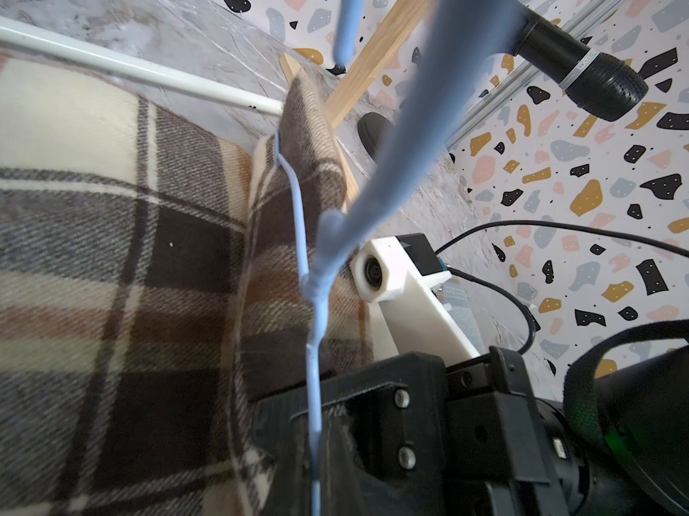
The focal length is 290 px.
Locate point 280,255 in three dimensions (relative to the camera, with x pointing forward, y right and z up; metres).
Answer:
(0.146, -0.034, 0.001)

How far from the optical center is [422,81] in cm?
6.5

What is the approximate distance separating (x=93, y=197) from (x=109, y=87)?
7.8cm

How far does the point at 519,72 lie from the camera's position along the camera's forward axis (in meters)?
0.643

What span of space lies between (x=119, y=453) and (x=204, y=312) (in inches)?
2.56

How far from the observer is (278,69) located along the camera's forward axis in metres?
0.376

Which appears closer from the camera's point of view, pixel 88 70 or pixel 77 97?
pixel 77 97

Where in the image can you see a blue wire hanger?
(302, 232)

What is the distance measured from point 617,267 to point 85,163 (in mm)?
741

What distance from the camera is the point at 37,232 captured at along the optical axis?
109mm

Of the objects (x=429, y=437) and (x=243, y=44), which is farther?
(x=243, y=44)

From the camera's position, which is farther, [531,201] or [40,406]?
[531,201]

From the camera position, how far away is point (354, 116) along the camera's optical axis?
0.458 m

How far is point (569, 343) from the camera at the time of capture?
59.5 cm

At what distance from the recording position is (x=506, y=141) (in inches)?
27.16

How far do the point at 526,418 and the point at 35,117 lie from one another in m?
0.248

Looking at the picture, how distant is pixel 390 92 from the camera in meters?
0.595

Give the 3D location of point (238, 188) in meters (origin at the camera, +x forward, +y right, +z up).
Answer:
(0.204, -0.077, 0.046)
